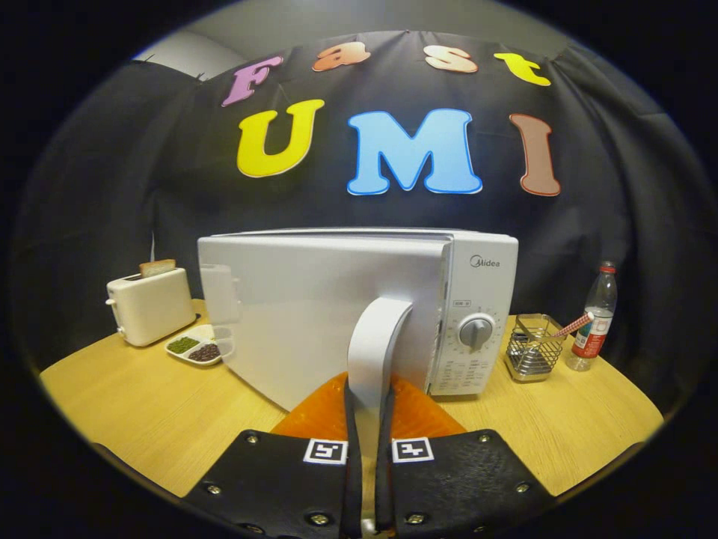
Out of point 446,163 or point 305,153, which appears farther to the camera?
point 305,153

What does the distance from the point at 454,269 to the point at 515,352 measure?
0.244 meters

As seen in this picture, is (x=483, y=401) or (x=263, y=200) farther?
(x=263, y=200)

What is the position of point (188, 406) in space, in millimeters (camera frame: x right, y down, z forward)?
(-253, 223, 235)

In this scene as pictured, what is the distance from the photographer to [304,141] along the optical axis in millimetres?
611

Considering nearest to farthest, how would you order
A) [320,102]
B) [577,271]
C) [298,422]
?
1. [298,422]
2. [577,271]
3. [320,102]

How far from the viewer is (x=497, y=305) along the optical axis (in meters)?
0.229

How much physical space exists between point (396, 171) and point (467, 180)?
0.586 ft

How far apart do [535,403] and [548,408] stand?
2.5cm

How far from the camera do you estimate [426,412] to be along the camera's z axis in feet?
0.281

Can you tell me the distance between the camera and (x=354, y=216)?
61.6cm

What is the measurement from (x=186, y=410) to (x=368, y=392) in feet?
1.061

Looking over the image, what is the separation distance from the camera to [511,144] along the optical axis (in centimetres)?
48.3

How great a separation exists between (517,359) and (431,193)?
1.514 feet

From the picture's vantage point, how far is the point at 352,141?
0.582m

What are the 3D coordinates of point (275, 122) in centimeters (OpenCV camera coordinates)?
(-27.4, -54.7, 62.4)

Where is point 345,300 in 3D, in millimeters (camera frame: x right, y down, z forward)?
(-8, 21, 141)

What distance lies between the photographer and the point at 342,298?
0.141 m

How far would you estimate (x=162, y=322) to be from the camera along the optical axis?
1.412 ft

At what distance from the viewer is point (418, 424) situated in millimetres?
78

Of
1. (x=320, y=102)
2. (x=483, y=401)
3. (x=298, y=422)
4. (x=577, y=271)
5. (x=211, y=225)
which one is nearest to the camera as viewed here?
(x=298, y=422)

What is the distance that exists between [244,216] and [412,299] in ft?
2.341
